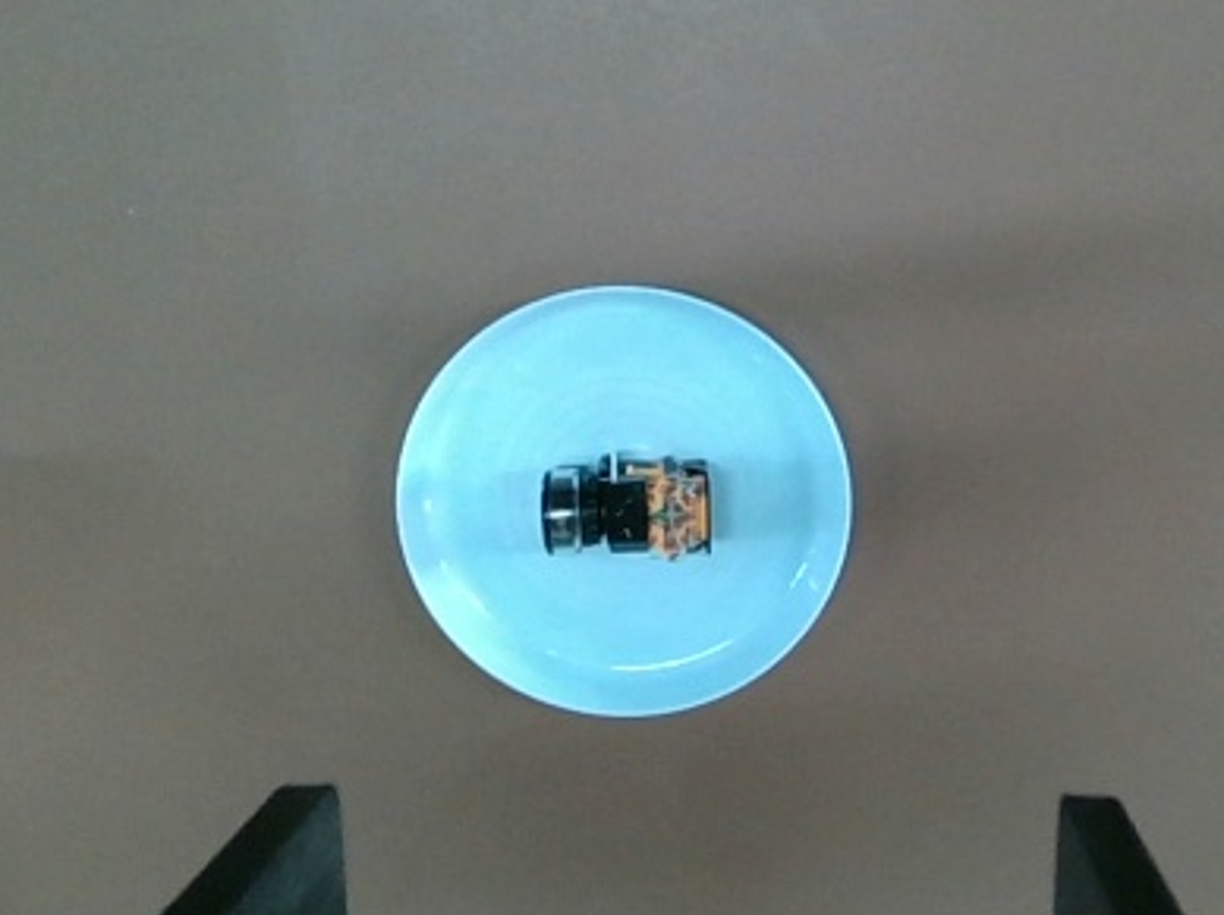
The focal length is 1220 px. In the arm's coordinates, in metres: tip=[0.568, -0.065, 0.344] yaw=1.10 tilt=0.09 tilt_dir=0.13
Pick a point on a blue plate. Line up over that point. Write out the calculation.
Blue plate: pixel (583, 375)
Spot straight below the gripper: (713, 369)
Gap right in the picture ≈ -0.053 m
Gap up in the picture ≈ -0.002 m
Picture right, in the arm's axes = (cos(yaw), sin(yaw)) = (cos(1.10), sin(1.10)) = (0.454, 0.891)
Picture up, in the arm's axes = (-sin(yaw), cos(yaw)) = (-0.891, 0.454)
Move = gap right × picture right + gap up × picture up = -0.053 × (0.454, 0.891) + (-0.002) × (-0.891, 0.454) = (-0.022, -0.048) m
Goal = tip + move = (0.568, -0.065) + (-0.022, -0.048) = (0.546, -0.113) m
Distance to move = √((-0.022)² + (-0.048)²) = 0.053 m
Already lined up (within 0.02 m)? 0.053 ≥ 0.02, so no
